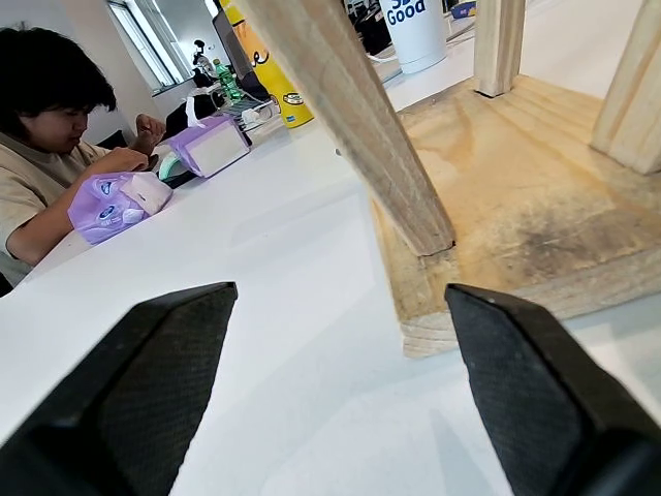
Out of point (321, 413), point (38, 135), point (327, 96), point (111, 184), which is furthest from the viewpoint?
point (38, 135)

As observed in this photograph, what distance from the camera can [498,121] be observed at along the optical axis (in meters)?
0.209

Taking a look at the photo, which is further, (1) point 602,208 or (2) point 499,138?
(2) point 499,138

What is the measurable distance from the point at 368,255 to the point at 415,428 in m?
0.104

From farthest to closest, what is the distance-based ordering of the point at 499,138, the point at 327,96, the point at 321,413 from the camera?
the point at 499,138 → the point at 321,413 → the point at 327,96

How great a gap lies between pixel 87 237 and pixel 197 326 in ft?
1.819

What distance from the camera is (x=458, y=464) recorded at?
9.8 cm

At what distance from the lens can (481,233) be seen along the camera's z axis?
128mm

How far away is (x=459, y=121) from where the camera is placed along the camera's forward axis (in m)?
0.233

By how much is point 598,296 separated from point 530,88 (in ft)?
0.620

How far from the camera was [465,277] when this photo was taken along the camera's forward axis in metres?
0.117

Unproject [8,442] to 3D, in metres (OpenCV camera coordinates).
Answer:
(-0.044, 0.023, 0.041)

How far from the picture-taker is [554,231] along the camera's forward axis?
0.115 meters

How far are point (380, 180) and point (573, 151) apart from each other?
10.9 cm

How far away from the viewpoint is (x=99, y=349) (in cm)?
5.7

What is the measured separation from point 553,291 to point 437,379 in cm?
5.1

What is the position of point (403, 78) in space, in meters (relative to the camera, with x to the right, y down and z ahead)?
(0.104, -0.301, 0.492)

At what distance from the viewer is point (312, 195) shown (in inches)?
11.64

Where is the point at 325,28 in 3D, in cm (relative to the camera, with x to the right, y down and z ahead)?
(-0.3, -6.6, 8.6)

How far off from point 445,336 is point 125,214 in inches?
20.28

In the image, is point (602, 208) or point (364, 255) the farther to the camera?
point (364, 255)

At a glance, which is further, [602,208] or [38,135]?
[38,135]

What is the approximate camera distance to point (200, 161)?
515 millimetres
